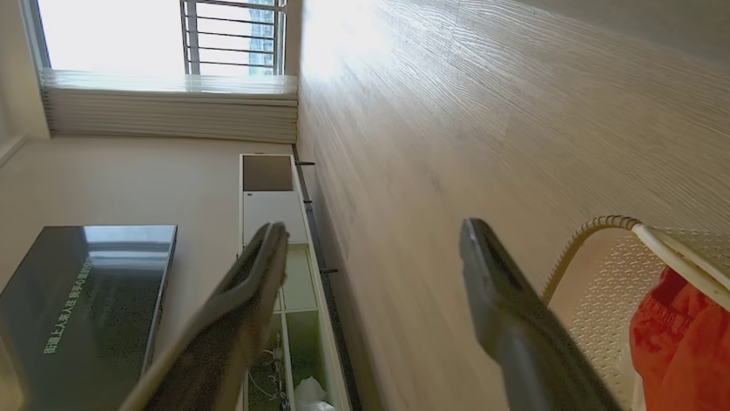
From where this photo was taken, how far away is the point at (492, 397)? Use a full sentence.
Measured from the camera, the point at (492, 397) is 896mm away.
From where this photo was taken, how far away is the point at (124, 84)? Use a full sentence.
Measured from the camera, the point at (124, 84) is 3297mm away.
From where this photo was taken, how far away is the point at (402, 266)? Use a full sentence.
Measured from the camera, the point at (402, 266) is 1369mm away.
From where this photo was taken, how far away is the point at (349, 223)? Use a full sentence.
Measured from the camera, the point at (349, 223) is 2034mm away.
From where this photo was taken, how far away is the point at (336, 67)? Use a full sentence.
Measured from the camera, the point at (336, 67) is 2175mm away.
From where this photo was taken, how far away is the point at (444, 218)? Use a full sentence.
Measured from the camera, the point at (444, 218) is 1055mm away.
